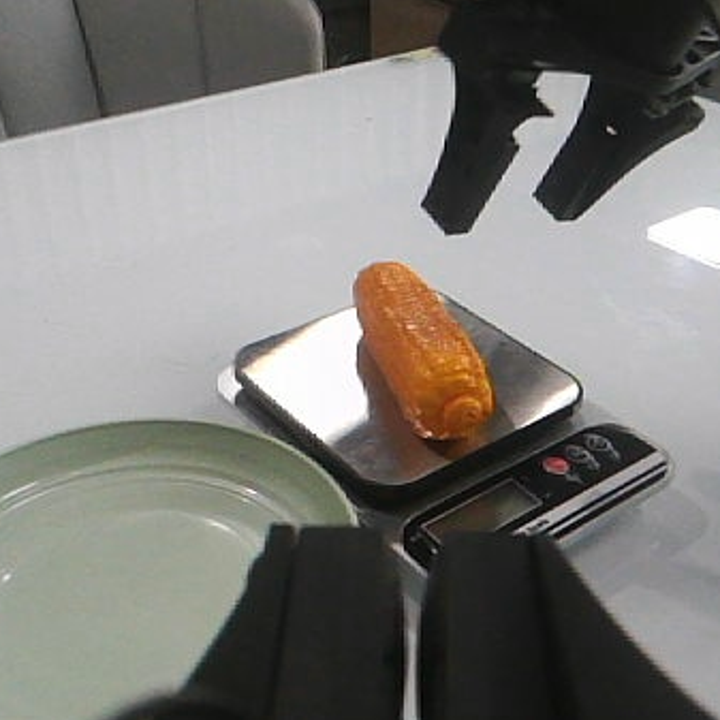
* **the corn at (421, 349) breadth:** 45 mm
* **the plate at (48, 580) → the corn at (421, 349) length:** 188 mm
